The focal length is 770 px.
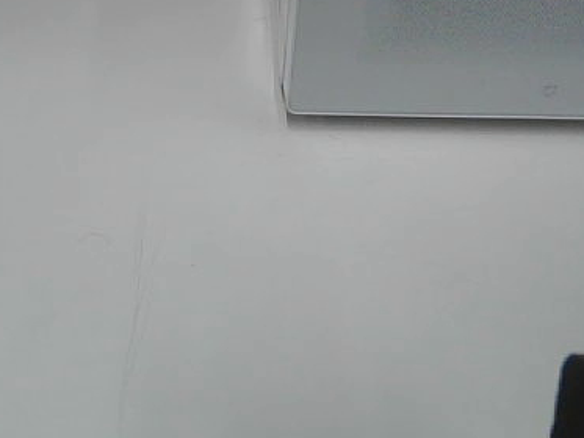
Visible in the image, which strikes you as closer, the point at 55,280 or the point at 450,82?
the point at 55,280

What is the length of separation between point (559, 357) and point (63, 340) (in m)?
0.271

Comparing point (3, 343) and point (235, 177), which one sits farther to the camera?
point (235, 177)

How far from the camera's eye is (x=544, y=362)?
42.9cm

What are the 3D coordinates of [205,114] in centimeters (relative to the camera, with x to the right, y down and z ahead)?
(-6.2, -7.5, 55.1)

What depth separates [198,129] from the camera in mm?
540

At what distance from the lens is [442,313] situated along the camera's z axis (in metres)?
0.446

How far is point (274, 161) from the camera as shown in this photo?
0.522 metres

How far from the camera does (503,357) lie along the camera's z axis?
429 mm

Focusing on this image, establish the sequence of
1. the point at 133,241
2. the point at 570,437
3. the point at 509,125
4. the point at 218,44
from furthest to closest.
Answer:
the point at 218,44 → the point at 509,125 → the point at 133,241 → the point at 570,437

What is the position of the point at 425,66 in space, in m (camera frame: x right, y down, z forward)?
(0.087, -0.100, 0.513)

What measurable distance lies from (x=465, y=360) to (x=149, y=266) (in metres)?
0.188

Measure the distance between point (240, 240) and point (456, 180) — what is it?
152 millimetres

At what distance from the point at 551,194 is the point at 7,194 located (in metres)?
0.351

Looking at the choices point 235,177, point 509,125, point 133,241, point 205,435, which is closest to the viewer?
point 205,435

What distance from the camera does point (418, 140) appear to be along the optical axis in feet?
1.782

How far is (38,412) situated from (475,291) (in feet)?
0.828

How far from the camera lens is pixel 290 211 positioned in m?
0.492

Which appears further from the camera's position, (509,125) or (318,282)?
(509,125)

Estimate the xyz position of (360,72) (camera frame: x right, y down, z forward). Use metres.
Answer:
(0.045, -0.096, 0.512)

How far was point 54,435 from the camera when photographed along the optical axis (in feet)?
1.247

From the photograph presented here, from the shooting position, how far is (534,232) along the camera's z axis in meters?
0.491

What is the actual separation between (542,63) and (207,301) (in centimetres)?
26.9
